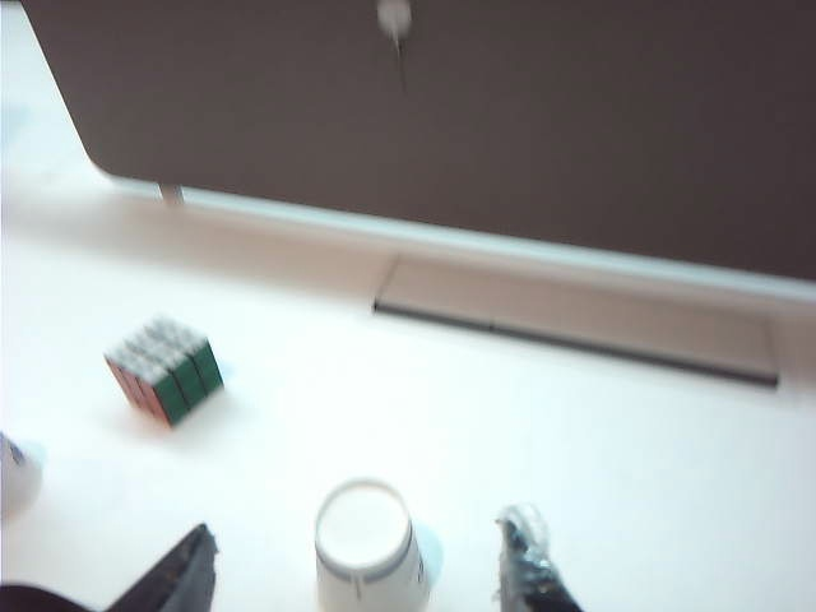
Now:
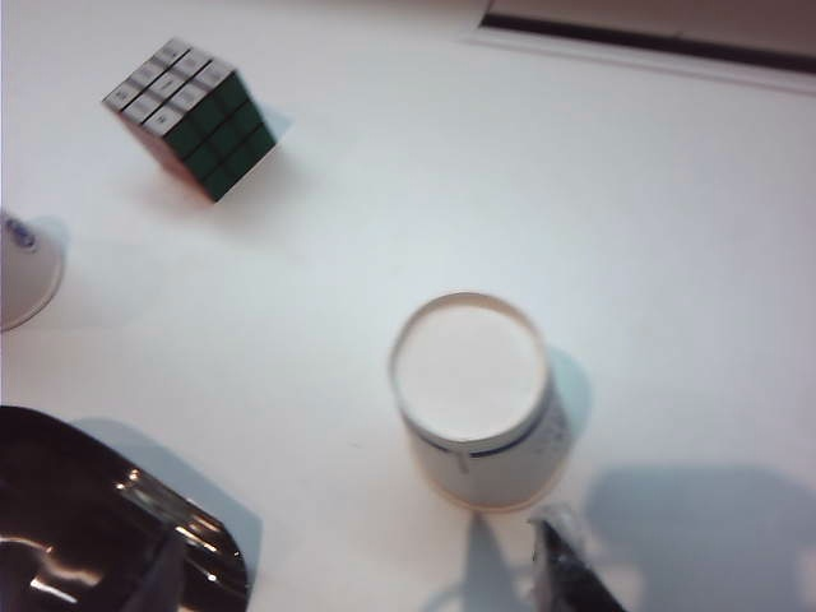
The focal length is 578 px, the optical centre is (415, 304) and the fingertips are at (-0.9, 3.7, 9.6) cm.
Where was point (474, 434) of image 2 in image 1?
[366, 561]
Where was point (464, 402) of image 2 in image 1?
[361, 543]
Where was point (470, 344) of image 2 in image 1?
[366, 510]
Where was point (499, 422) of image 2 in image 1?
[381, 553]
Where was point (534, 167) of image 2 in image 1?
[405, 403]
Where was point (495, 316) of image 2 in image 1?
[381, 495]
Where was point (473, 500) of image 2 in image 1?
out of view
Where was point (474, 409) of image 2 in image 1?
[367, 547]
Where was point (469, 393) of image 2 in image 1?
[364, 538]
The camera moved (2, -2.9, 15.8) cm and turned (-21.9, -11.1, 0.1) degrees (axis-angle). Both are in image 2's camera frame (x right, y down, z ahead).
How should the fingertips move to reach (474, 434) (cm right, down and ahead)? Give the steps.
In image 1: (366, 561)
Lens distortion: small
With the camera's turn undone = (366, 561) rotated by (21.9, 11.1, -0.1) degrees = (479, 325)
Parallax in y = 325 − 434 = -109 px
Pixels from centre = 325 − 304 = 21 px
Depth = (focal length × move down − pixels from centre × move ahead) / parallax = (578 × (-2.9) − 21 × 15.8) / (-109) = (-1676.2 − 331.8) / (-109) = -2008 / (-109) = 18.4 cm
Right of the camera = (x − centre x) × depth / focal length = (474 − 415) × 18.4 / 578 = 1.9 cm
Down from the camera = (y − centre y) × depth / focal length = (434 − 304) × 18.4 / 578 = 4.1 cm
Offset = (right, down, depth) − fingertips = (1.9, 4.1, 18.4) − (-0.9, 3.7, 9.6) = (2.8, 0.4, 8.8) cm
Between the fingers? no
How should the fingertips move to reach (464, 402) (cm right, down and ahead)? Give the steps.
In image 1: (361, 543)
Lens distortion: small
With the camera's turn undone = (361, 543) rotated by (21.9, 11.1, -0.1) degrees = (475, 309)
Parallax in y = 309 − 402 = -93 px
Pixels from centre = 309 − 304 = 5 px
Depth = (focal length × move down − pixels from centre × move ahead) / parallax = (578 × (-2.9) − 5 × 15.8) / (-93) = (-1676.2 − 79) / (-93) = -1755.2 / (-93) = 18.9 cm
Right of the camera = (x − centre x) × depth / focal length = (464 − 415) × 18.9 / 578 = 1.6 cm
Down from the camera = (y − centre y) × depth / focal length = (402 − 304) × 18.9 / 578 = 3.2 cm
Offset = (right, down, depth) − fingertips = (1.6, 3.2, 18.9) − (-0.9, 3.7, 9.6) = (2.5, -0.5, 9.3) cm
Between the fingers? no
